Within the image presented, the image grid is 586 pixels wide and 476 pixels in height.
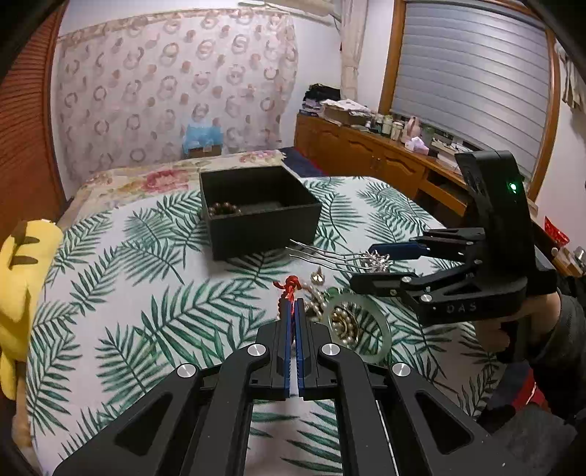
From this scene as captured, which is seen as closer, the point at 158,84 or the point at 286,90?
the point at 158,84

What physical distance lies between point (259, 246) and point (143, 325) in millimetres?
151

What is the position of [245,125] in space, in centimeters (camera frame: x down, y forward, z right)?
(-118.5, 189.1, -45.4)

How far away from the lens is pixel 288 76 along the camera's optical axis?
1.723 metres

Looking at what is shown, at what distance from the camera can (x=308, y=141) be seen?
2.034m

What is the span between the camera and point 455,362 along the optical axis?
0.166m

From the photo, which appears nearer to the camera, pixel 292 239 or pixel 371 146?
pixel 292 239

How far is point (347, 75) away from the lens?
165.6cm

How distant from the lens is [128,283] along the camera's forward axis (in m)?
0.194

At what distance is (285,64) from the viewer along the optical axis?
1.621 m

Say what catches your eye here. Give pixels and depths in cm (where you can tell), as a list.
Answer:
- floral pillow [147,179]: 99.3 cm
- black box [256,216]: 22.3 cm
- wooden dresser [366,147]: 147.3 cm
- yellow plush toy [22,293]
- jade bangle [381,344]
- silver hair comb [341,258]

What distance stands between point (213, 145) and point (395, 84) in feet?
5.682

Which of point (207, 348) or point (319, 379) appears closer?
point (319, 379)

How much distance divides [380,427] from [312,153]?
2.219m

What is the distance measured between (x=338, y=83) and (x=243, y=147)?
127.6 cm

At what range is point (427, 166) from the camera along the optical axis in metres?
1.111

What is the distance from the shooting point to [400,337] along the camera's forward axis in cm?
19.1

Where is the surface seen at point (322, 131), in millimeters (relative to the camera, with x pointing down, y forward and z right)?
(-1067, 1829, 266)
